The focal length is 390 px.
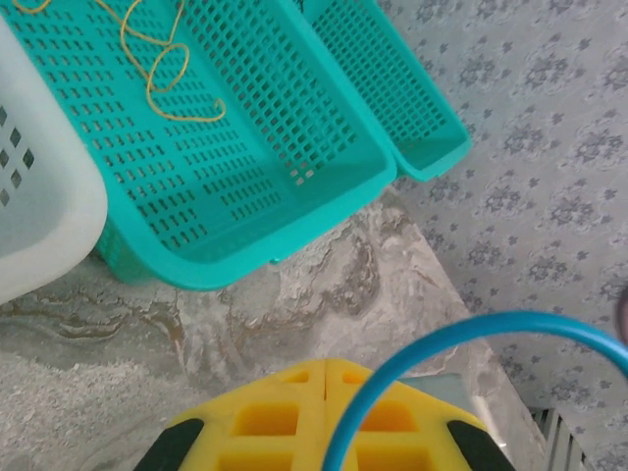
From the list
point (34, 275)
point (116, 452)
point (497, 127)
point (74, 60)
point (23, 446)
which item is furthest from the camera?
point (497, 127)

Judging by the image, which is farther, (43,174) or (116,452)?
(116,452)

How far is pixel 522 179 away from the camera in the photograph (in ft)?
1.746

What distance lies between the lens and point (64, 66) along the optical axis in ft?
0.956

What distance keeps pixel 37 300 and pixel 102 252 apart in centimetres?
4.3

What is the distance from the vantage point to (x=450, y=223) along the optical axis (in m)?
0.606

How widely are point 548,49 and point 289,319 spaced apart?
1.529ft

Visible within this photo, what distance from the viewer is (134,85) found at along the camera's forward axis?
1.074ft

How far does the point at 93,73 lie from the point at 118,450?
27.6cm

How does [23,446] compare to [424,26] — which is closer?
[23,446]

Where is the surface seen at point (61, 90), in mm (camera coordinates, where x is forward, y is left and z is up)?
(282, 191, 108)

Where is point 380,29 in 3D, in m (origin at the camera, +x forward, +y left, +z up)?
(0.562, -0.090, 0.303)

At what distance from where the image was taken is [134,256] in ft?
0.511

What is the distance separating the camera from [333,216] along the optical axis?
0.254 metres

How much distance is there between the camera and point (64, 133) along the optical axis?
152 millimetres

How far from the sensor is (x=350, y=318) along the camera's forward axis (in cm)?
37.4

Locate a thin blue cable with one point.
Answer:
(471, 329)

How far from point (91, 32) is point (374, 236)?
345 millimetres
